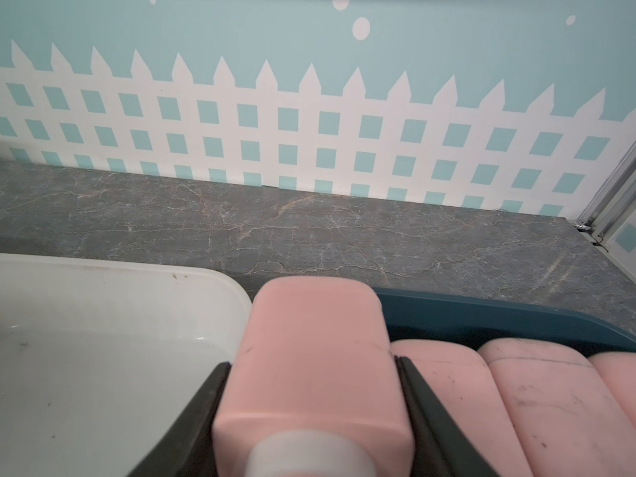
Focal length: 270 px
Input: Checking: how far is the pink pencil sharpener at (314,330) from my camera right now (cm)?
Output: 8.9 cm.
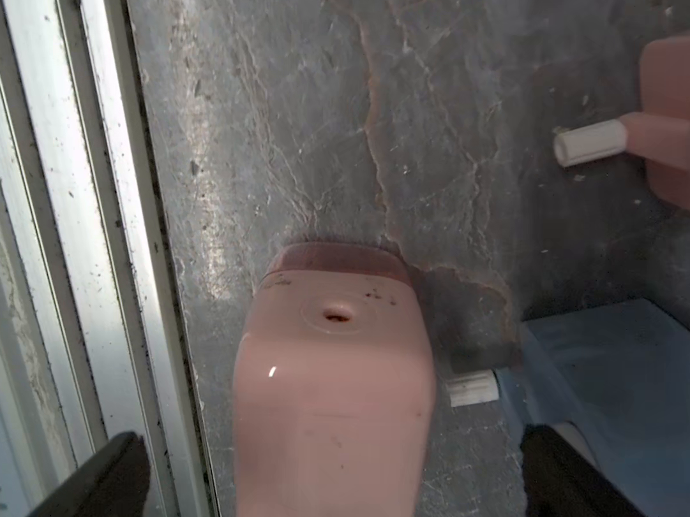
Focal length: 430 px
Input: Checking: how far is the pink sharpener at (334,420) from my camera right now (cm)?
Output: 10.9 cm.
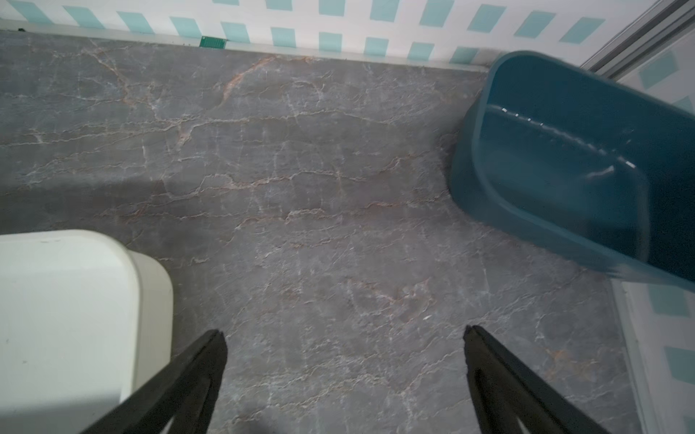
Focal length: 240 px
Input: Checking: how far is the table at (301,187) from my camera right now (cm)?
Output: 25.3 cm.
